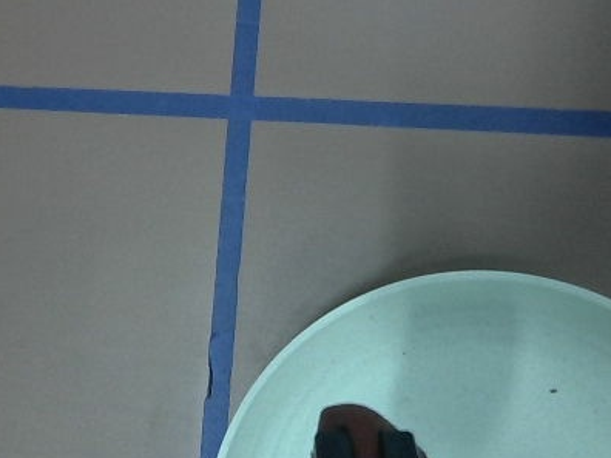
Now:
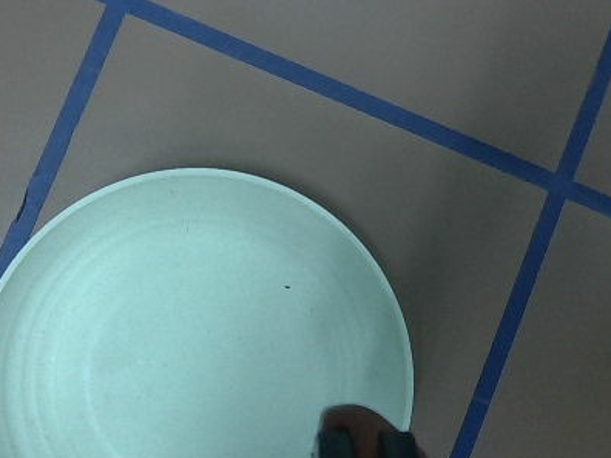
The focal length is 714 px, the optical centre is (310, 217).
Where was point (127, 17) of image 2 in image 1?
[255, 125]
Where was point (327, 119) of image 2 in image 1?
[533, 160]
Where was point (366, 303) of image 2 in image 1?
out of view
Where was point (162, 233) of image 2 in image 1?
[376, 367]
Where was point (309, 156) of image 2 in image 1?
[525, 214]
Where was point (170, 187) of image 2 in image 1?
[367, 313]
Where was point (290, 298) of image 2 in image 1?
[562, 403]
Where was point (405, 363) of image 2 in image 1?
out of view
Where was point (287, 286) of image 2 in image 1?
[552, 388]
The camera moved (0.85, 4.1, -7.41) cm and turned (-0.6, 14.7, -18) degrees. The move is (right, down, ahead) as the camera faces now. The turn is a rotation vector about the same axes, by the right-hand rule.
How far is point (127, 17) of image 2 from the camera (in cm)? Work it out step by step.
Same point in image 1: (255, 125)
Lens distortion: small
Corrected for the turn = (255, 125) rotated by (0.6, -14.7, 18) degrees = (101, 70)
Parallax in y = 70 - 17 = 53 px
Pixels from centre = 70 - 217 = -147 px
Depth = (focal length · move down - pixels from centre · move ahead) / parallax = (714 · 4.1 - (-147) · (-7.41)) / 53 = (2927.4 - 1089.27) / 53 = 1838.13 / 53 = 34.7 cm
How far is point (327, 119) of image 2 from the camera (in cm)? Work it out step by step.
Same point in image 1: (533, 160)
Lens distortion: small
Corrected for the turn = (533, 160) rotated by (0.6, -14.7, 18) degrees = (353, 196)
Parallax in y = 196 - 119 = 77 px
Pixels from centre = 196 - 217 = -21 px
Depth = (focal length · move down - pixels from centre · move ahead) / parallax = (714 · 4.1 - (-21) · (-7.41)) / 77 = (2927.4 - 155.61) / 77 = 2771.79 / 77 = 36.0 cm
